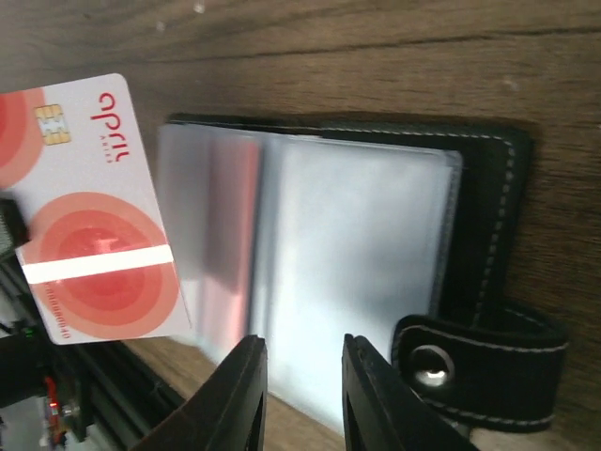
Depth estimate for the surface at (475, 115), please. 9.2 cm from the camera.
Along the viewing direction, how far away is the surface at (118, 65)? 21.2 cm, roughly.
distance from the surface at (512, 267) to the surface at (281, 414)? I'd say 11.2 cm.
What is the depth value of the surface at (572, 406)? Somewhere near 8.6 cm.
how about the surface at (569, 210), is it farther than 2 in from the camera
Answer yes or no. yes
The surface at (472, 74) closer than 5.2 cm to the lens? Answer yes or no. no
